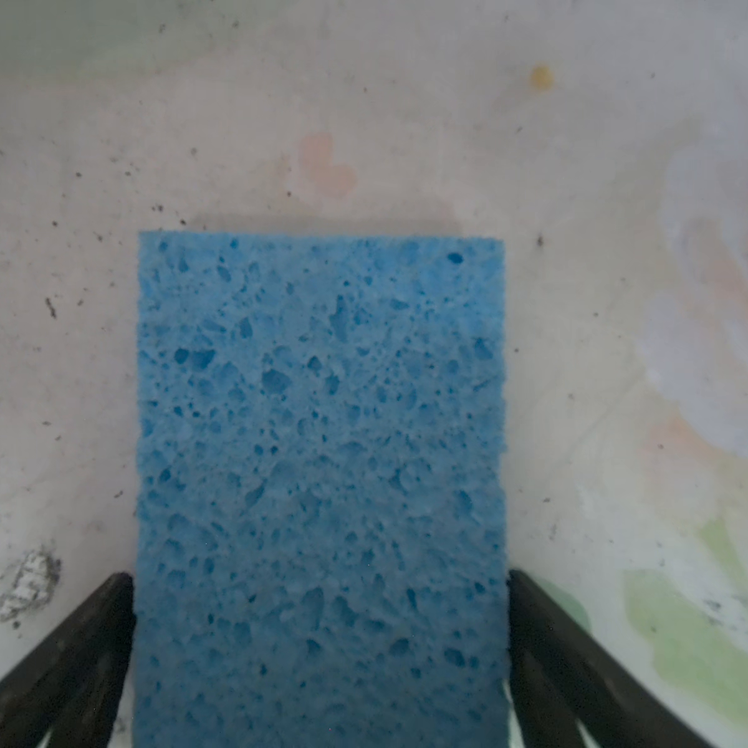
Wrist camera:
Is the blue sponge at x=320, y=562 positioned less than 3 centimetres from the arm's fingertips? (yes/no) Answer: yes
